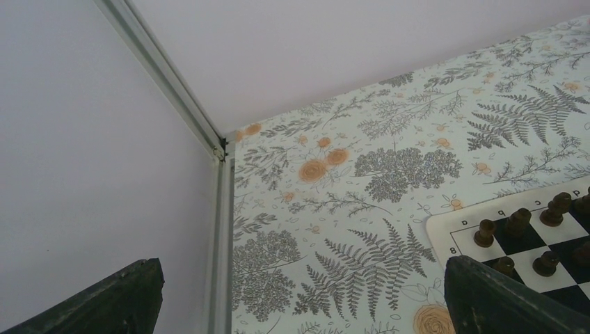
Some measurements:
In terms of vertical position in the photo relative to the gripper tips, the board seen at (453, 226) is further up.
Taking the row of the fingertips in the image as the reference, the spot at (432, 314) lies below it.
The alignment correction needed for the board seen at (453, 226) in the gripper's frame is 16.4 centimeters right and 12.2 centimeters down.
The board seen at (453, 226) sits 28.1 centimeters from the gripper's fingertips.
